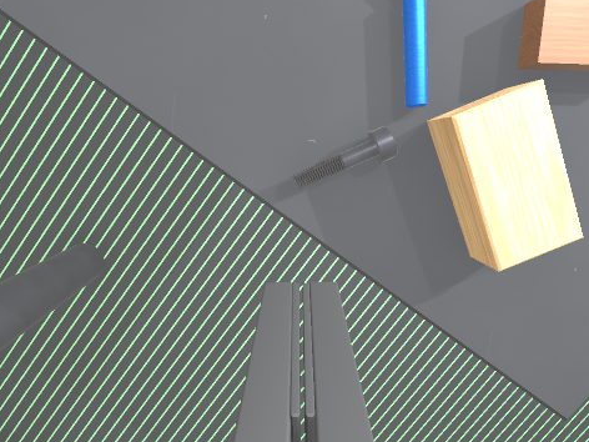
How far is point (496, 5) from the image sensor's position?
0.608 feet

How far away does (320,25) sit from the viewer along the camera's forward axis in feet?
0.596

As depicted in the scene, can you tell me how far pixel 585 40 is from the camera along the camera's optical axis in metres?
0.176

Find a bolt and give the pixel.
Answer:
(374,147)

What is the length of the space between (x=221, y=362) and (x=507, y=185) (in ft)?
3.075

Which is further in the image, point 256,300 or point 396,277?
point 256,300

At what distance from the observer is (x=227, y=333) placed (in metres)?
0.976

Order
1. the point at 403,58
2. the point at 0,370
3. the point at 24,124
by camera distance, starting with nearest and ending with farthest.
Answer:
the point at 403,58
the point at 24,124
the point at 0,370

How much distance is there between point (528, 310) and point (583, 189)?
0.069 m

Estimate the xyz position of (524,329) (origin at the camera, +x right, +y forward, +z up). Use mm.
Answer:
(125, 216, -59)

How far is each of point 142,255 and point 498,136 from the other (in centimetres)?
88.5

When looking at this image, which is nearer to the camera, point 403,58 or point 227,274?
point 403,58

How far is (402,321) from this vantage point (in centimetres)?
100.1

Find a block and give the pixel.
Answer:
(507, 176)

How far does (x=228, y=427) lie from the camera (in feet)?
3.353

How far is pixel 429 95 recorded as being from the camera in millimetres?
191

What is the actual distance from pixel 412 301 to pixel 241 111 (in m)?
0.129

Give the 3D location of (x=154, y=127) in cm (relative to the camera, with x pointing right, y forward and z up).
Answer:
(-31.0, 87.8, 20.4)

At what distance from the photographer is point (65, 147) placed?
874mm
